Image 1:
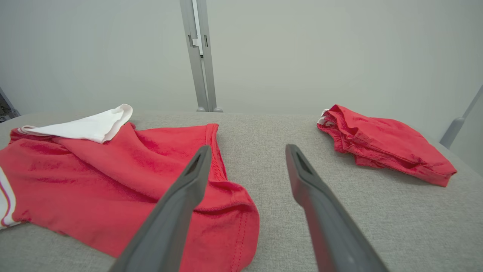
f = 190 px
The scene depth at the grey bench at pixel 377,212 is 209 millimeters.
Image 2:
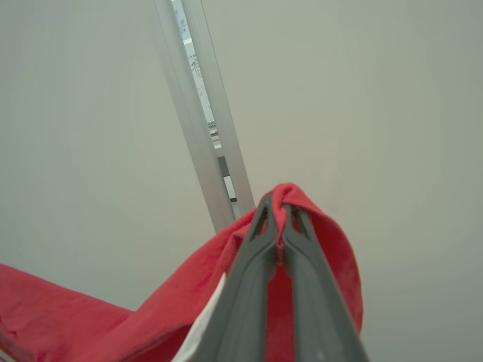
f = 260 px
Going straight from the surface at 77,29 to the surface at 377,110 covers 490 millimeters.
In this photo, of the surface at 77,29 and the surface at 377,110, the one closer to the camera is the surface at 377,110.
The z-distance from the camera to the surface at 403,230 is 360 millimeters.
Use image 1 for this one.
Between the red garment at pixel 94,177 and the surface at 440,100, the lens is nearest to the red garment at pixel 94,177.
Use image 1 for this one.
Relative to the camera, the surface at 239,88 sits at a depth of 703 millimeters.
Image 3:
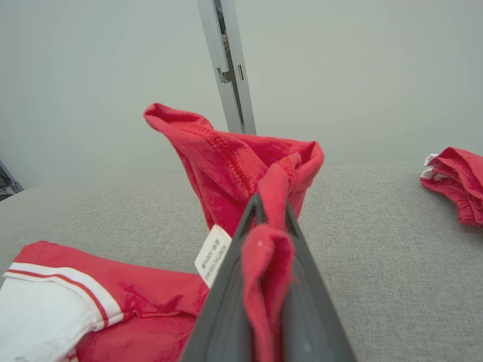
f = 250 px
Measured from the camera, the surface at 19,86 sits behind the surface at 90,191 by 323 millimeters.
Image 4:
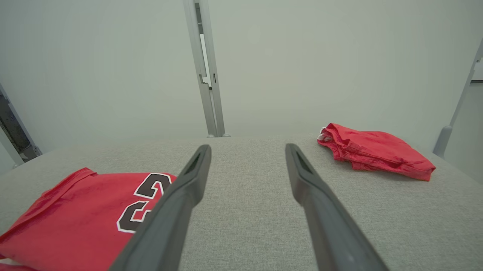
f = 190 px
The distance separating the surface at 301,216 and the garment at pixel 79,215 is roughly 293 millimeters.
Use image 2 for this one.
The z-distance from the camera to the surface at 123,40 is 424 millimeters.
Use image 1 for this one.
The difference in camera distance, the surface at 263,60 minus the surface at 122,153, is 368 millimeters.
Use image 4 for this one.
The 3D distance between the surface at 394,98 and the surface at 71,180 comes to 979 millimeters.
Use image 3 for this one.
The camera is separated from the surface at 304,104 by 617 millimeters.
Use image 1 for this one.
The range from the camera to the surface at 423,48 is 557 millimeters.
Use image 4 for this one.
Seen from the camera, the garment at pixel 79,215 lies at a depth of 235 millimeters.
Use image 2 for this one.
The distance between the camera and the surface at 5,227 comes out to 618 millimeters.
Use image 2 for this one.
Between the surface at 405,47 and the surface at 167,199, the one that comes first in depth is the surface at 405,47.
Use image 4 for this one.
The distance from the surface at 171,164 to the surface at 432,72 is 936 millimeters.
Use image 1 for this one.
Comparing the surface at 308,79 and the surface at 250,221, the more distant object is the surface at 308,79.
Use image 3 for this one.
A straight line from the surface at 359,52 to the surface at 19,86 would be 994 millimeters long.
